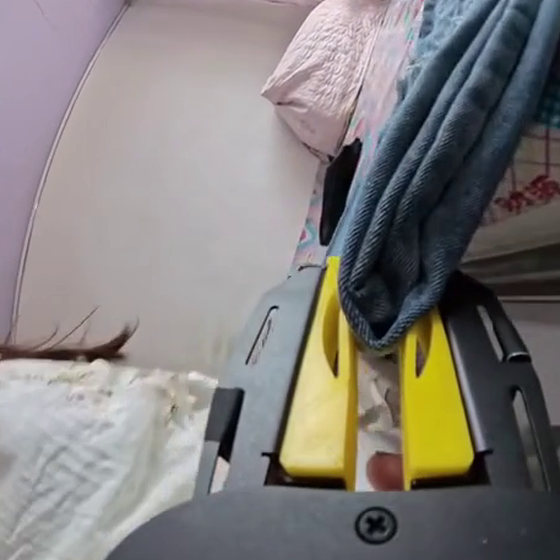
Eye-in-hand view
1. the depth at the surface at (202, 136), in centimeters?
239.7 centimeters
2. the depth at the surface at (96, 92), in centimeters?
240.1 centimeters
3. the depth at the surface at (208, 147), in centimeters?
239.8 centimeters
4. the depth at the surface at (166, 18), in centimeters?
235.2 centimeters
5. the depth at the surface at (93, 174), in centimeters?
242.9 centimeters
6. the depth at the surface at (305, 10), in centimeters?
208.4 centimeters
